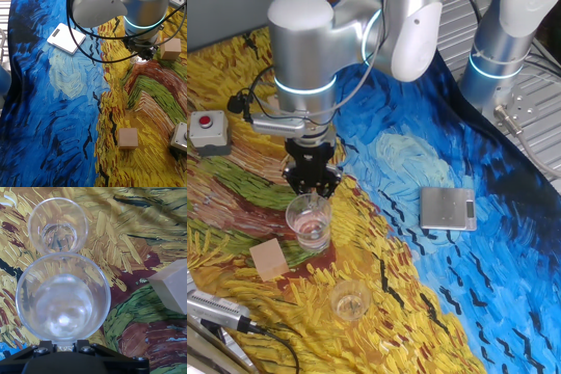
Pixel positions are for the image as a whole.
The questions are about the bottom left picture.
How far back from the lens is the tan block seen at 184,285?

343 mm

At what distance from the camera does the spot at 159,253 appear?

399 mm

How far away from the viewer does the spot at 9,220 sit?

365 mm

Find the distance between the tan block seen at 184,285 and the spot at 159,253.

79 mm

